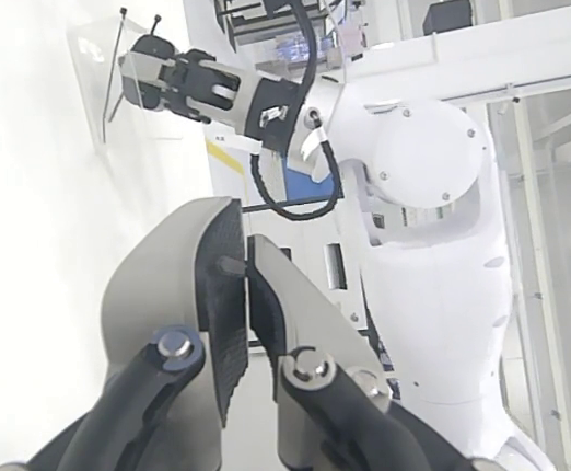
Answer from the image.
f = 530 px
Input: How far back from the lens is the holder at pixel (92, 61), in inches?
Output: 15.1 in
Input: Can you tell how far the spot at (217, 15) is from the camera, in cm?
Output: 345.7 cm
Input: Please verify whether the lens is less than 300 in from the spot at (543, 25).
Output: yes
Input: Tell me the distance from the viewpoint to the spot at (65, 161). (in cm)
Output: 32.1 cm
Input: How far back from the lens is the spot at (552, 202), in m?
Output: 4.937 m
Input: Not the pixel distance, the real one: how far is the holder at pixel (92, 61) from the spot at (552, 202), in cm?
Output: 529.4 cm
